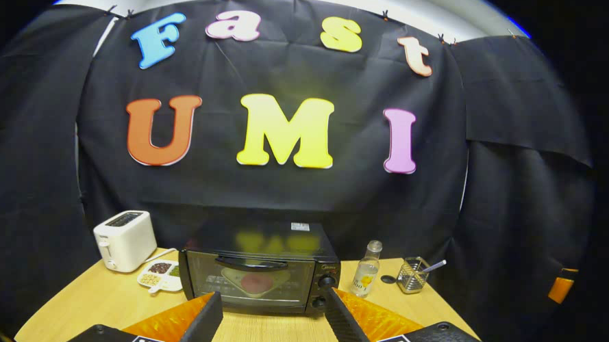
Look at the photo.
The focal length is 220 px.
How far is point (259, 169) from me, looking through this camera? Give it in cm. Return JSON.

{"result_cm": 75.2}

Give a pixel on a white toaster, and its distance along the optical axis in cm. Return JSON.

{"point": [124, 240], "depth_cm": 40.8}

